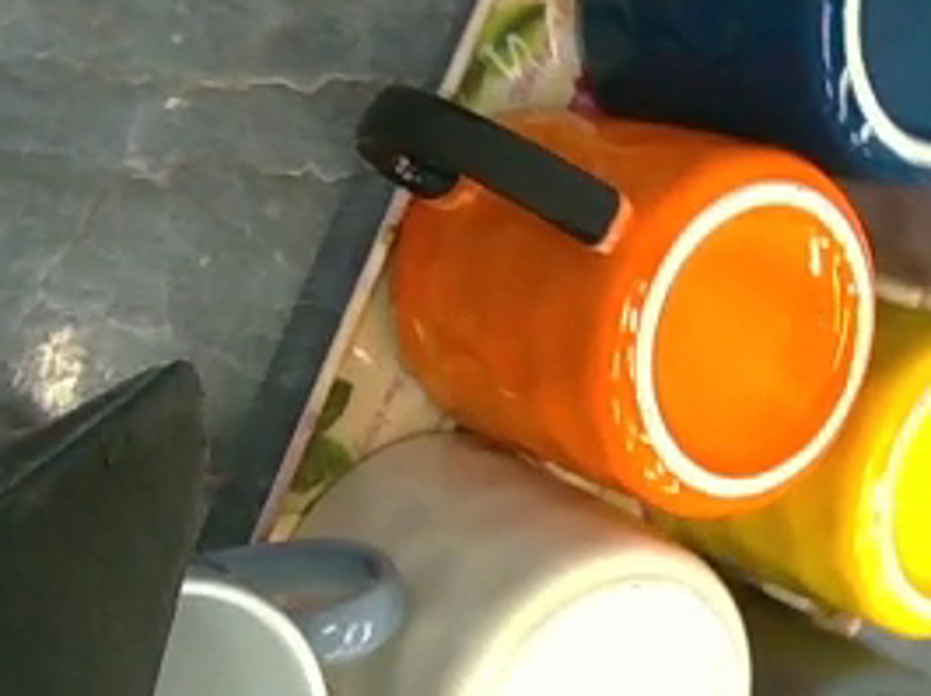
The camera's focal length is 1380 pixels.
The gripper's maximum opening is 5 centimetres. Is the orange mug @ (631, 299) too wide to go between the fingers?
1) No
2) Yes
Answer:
2
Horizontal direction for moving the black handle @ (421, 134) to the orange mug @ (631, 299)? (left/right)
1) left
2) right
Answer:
2
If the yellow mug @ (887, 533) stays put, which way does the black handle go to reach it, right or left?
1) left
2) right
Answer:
2
